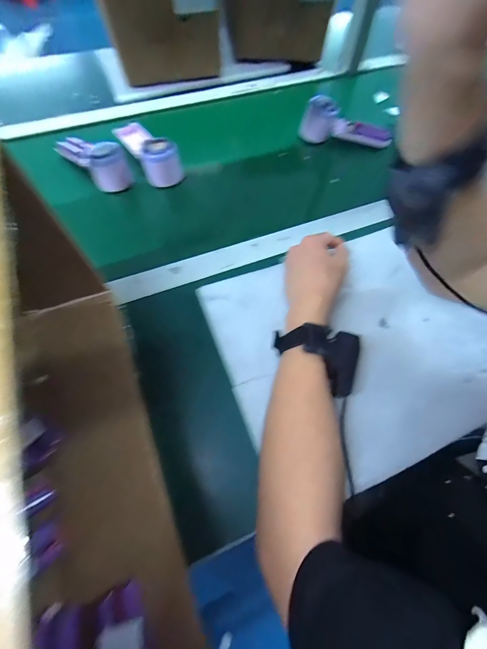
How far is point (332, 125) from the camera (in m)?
0.52
